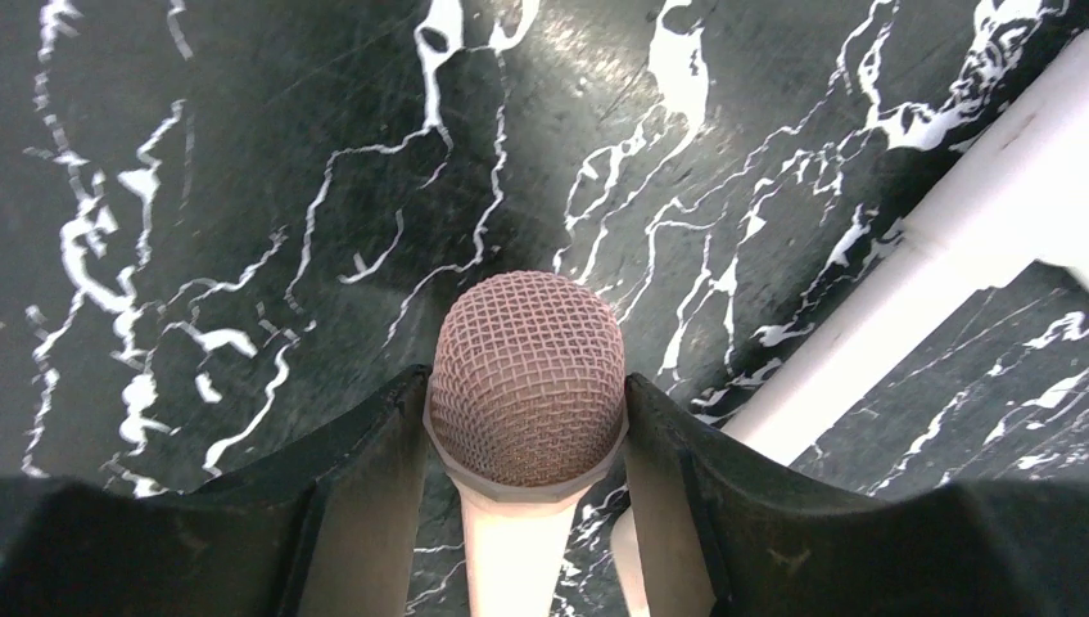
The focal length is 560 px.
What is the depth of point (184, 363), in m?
0.168
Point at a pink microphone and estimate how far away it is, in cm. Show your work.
Location: (523, 417)
Edge pixels: (433, 444), (619, 444)
Apparent size = 619 - 433 = 186 px
Real size ≈ 4.2 cm
Distance = focal length · real size / apparent size = 560 · 4.2 / 186 = 12.6 cm
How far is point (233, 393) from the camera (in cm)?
17.8
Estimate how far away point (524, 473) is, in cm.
11.8
